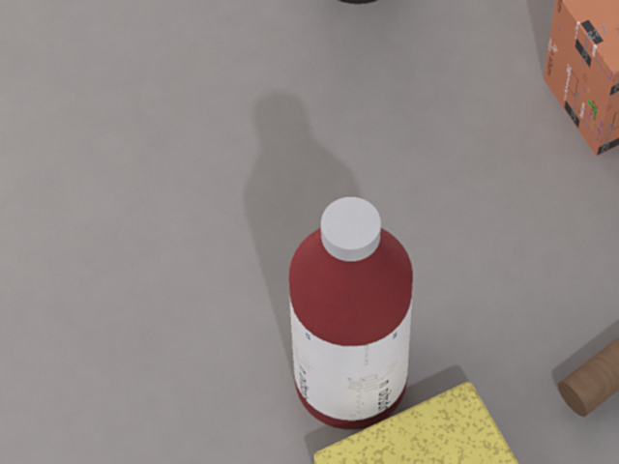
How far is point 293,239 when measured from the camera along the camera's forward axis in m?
1.239

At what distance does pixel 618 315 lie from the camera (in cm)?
121.1

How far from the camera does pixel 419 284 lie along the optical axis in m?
1.223

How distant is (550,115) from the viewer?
4.191ft

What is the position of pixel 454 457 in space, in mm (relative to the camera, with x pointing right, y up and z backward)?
(81, -126, -1138)

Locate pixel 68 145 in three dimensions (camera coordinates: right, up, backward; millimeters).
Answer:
(-151, 54, -1273)

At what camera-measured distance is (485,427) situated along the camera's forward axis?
1.146 meters

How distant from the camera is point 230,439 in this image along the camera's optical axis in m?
1.178

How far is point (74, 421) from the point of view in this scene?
3.888ft

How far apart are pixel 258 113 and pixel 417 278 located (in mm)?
152

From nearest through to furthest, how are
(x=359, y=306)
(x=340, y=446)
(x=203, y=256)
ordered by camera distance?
(x=359, y=306), (x=340, y=446), (x=203, y=256)

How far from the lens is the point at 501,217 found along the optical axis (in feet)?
4.081

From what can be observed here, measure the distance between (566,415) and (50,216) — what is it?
0.336 m

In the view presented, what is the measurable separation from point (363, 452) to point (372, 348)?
0.271 ft

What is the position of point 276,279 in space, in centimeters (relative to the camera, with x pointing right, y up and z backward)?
(-2.0, -2.9, -122.6)

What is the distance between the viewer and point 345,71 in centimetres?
129.6

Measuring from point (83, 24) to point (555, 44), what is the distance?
0.306 metres

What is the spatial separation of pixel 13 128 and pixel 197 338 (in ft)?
0.623

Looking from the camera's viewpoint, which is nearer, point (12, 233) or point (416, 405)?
point (416, 405)

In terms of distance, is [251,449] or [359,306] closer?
[359,306]

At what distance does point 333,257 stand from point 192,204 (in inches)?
9.07

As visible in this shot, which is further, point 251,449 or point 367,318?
point 251,449

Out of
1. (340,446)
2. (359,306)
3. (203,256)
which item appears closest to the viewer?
(359,306)
